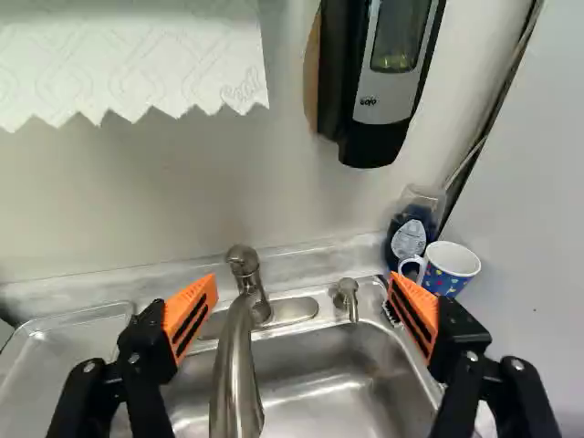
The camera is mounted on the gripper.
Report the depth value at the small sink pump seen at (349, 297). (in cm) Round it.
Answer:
Approx. 43 cm.
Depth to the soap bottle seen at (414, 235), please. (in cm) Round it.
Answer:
Approx. 43 cm.
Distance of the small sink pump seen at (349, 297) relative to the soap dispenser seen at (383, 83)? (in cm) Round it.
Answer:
Approx. 35 cm.
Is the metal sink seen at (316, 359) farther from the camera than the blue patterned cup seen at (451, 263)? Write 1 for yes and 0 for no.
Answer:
1
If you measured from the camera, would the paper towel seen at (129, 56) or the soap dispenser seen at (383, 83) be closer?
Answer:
The paper towel.
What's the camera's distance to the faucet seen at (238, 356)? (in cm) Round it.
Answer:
Approx. 22 cm.
